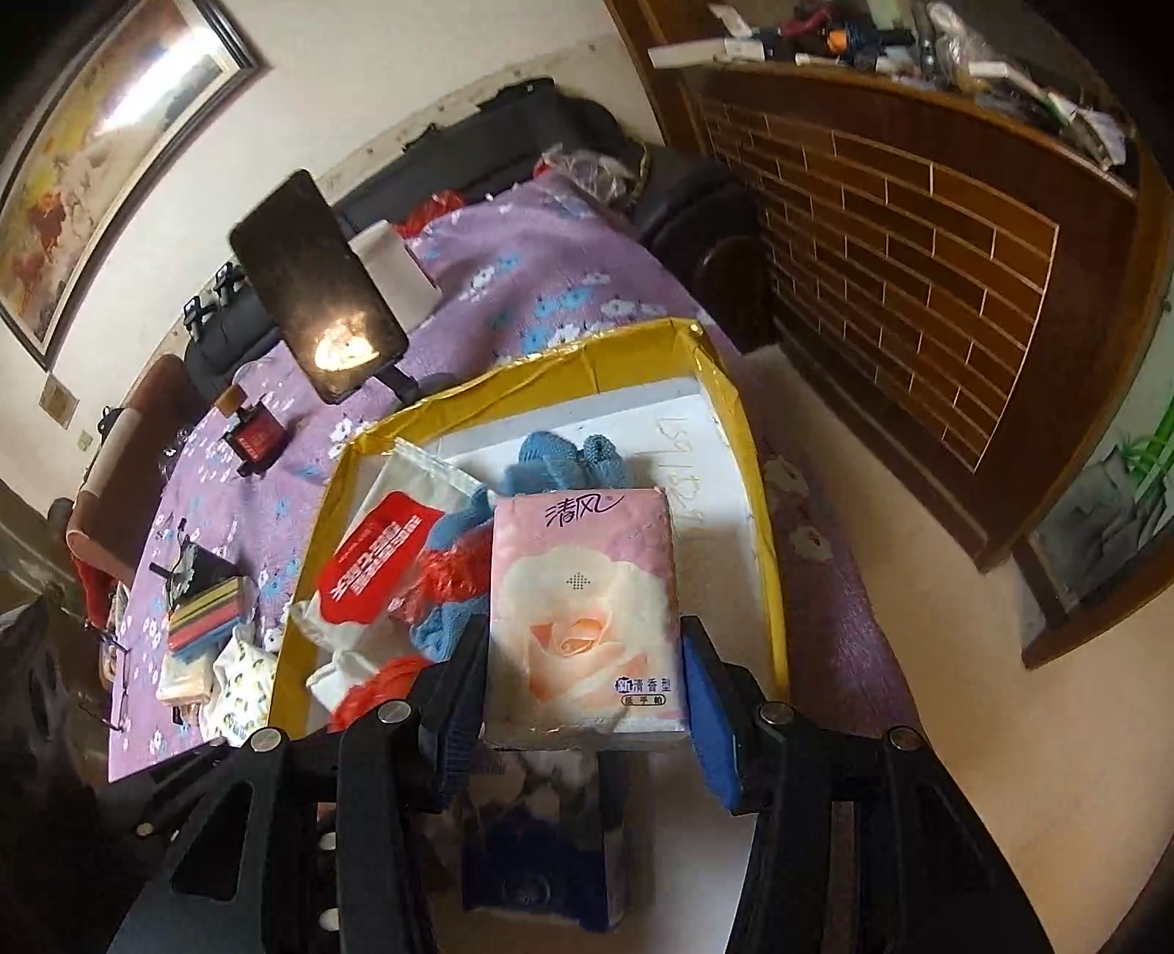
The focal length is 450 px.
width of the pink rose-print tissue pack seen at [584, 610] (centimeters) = 4.7
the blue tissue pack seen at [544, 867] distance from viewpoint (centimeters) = 11.0
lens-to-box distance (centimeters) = 21.4
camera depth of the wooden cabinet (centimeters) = 45.7
